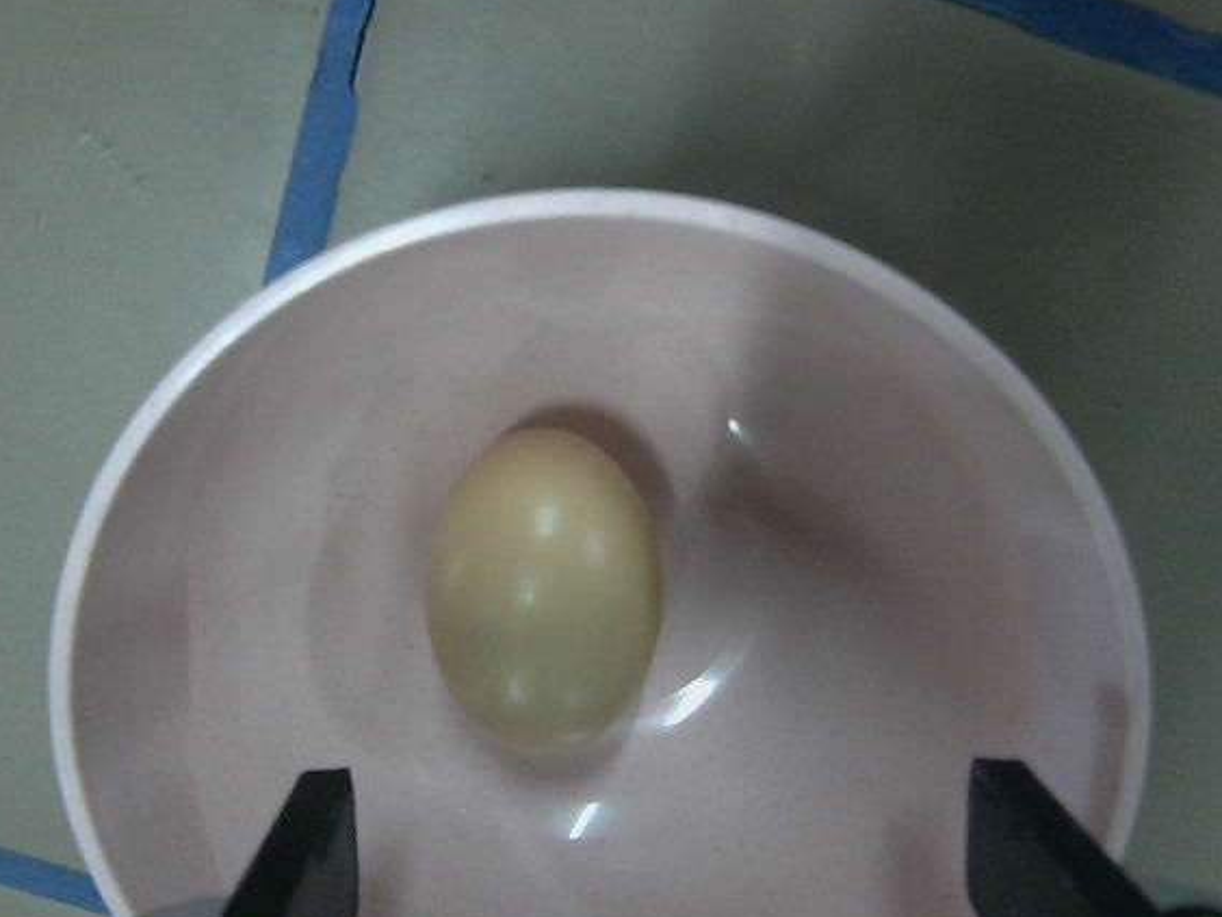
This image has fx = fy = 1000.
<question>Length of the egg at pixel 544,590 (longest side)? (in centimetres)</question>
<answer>5.7 centimetres</answer>
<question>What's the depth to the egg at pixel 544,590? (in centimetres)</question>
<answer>16.8 centimetres</answer>
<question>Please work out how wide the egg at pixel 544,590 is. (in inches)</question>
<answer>1.6 inches</answer>
